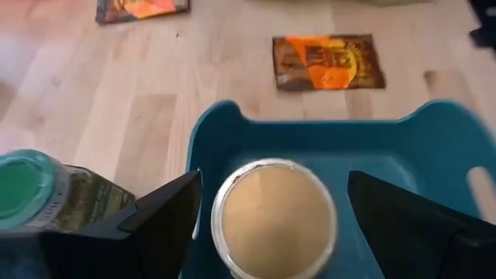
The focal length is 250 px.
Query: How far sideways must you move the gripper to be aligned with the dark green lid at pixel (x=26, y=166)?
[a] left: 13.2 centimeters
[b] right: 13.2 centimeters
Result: [a]
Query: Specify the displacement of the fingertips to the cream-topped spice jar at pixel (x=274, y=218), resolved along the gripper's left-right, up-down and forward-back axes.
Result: Right: 0.2 centimeters, down: 1.9 centimeters, forward: 0.2 centimeters.
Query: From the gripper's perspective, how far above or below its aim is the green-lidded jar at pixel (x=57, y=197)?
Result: Down: 1.9 centimeters.
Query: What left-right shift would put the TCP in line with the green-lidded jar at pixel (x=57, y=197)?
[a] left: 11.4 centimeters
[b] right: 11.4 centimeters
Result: [a]
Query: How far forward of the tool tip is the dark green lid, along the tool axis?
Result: 2.6 centimeters.
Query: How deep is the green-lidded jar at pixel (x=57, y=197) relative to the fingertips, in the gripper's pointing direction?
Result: 1.9 centimeters.
